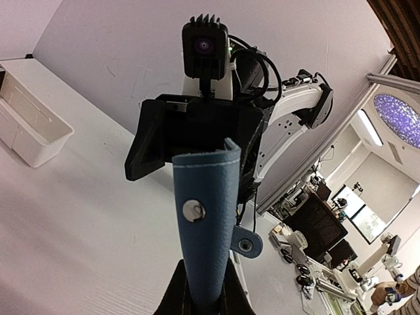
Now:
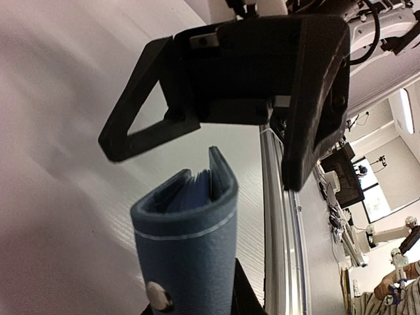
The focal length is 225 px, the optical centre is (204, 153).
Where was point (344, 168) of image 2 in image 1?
[321, 211]
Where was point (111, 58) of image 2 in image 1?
[55, 234]
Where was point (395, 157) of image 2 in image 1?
[374, 172]
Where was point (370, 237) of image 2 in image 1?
[354, 273]
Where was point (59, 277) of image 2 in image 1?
out of view
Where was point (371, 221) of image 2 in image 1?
[371, 241]
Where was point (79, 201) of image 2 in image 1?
out of view
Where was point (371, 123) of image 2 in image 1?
[339, 153]
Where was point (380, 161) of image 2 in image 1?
[356, 188]
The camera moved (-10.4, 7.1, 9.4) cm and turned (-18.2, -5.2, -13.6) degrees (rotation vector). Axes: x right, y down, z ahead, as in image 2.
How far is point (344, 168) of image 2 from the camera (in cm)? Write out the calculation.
In image 1: (321, 211)
Lens distortion: too large to triangulate
Depth by eye ≈ 173.2 cm
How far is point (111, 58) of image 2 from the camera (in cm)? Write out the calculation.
In image 1: (55, 234)
Lens distortion: too large to triangulate
Depth by eye ≈ 19.3 cm
